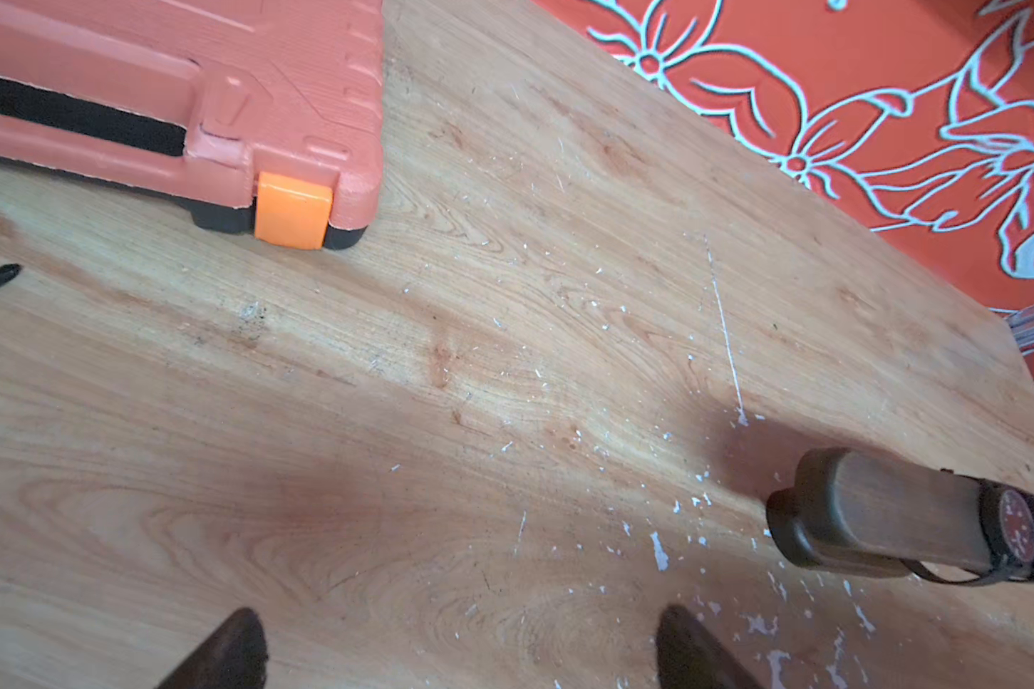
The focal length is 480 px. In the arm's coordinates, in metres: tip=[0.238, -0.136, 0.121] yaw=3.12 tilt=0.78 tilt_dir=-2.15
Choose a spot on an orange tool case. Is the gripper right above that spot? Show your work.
Orange tool case: pixel (180, 71)
Where the gripper would land: (330, 539)
Gap right in the image: about -0.067 m
Gap up in the image: about 0.173 m
Image right, in the arm's axes = (cos(yaw), sin(yaw)) = (cos(3.12), sin(3.12)) = (-1.000, 0.022)
Image up, in the arm's axes = (-sin(yaw), cos(yaw)) = (-0.022, -1.000)
Move = gap right * image right + gap up * image up = -0.067 * (-1.000, 0.022) + 0.173 * (-0.022, -1.000) = (0.063, -0.174) m
New position = tip + move = (0.238, -0.136) + (0.063, -0.174) = (0.301, -0.310) m
Distance to move = sqrt(0.063^2 + (-0.174)^2) = 0.185 m
Lined up (within 0.02 m)? 0.185 >= 0.02, so no
